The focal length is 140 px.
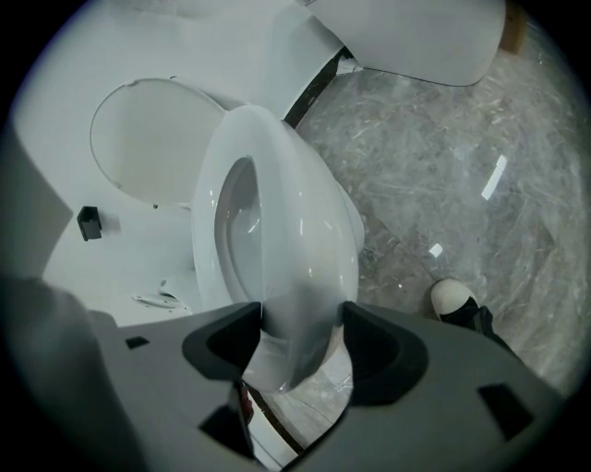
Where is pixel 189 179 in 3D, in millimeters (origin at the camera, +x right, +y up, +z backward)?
(-326, 166, -336)

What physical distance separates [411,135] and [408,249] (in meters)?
0.394

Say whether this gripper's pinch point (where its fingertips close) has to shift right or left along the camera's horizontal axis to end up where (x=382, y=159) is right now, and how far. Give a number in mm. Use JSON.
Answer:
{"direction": "right", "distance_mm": 305}

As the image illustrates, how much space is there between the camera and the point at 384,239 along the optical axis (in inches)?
16.35

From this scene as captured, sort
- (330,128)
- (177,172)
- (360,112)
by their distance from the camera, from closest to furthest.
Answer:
(177,172) → (360,112) → (330,128)

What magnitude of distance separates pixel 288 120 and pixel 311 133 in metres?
0.179

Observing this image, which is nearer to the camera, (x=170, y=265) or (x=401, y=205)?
(x=401, y=205)

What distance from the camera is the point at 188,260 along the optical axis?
103.8cm

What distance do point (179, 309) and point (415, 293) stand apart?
4.222ft

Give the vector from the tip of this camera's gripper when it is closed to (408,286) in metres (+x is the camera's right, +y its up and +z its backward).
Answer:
(0.348, -0.107, -0.247)

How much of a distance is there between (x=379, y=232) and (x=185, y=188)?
0.639m

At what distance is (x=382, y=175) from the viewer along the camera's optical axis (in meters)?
0.419

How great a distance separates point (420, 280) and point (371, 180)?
370 mm

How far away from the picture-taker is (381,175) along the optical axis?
421 mm

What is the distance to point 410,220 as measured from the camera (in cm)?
36.3

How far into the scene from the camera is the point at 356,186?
48.4 centimetres

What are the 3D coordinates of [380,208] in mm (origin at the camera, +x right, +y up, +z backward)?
(275, 88, -426)

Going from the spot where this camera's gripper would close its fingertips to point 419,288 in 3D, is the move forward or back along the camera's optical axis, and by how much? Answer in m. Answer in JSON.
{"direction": "forward", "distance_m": 0.224}

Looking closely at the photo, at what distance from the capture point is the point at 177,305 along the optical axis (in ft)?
2.282

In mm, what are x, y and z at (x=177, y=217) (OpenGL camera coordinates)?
(-791, 116, -736)

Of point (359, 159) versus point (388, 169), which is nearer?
point (388, 169)

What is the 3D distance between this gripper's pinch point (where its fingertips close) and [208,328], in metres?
0.070

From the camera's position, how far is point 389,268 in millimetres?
400

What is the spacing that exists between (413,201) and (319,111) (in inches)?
26.42

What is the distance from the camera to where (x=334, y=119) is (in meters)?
0.547

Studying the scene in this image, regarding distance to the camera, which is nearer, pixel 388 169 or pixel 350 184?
pixel 388 169

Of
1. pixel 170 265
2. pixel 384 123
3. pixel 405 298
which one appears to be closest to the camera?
pixel 405 298
